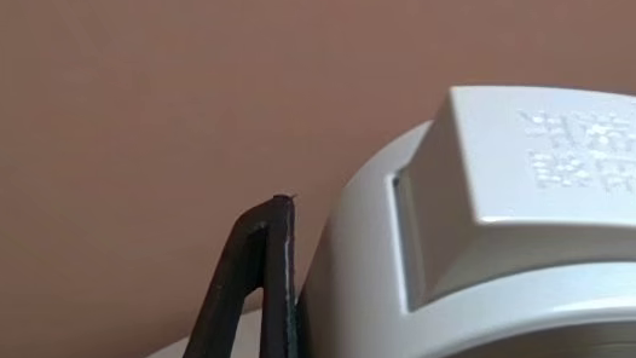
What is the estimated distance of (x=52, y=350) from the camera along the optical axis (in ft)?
1.514

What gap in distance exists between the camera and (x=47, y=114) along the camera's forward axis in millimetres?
378

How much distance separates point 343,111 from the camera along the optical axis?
43.6 cm

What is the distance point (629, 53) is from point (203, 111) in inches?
10.08

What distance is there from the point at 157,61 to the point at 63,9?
0.163ft

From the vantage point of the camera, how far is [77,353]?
1.543 ft

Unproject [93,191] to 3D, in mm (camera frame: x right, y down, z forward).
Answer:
(-118, 7, 411)

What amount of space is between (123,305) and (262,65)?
0.168 meters

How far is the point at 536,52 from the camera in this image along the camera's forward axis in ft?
1.505

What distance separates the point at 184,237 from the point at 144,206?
3.3 cm

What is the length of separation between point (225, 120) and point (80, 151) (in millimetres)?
75

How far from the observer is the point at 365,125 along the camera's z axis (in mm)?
447

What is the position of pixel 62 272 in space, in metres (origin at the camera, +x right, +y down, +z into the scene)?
(-0.143, 0.052, 0.432)

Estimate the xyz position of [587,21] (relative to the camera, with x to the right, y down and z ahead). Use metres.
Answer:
(0.149, -0.086, 0.457)

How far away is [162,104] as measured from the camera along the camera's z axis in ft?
1.298

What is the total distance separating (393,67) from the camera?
0.431 meters

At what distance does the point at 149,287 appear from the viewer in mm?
461
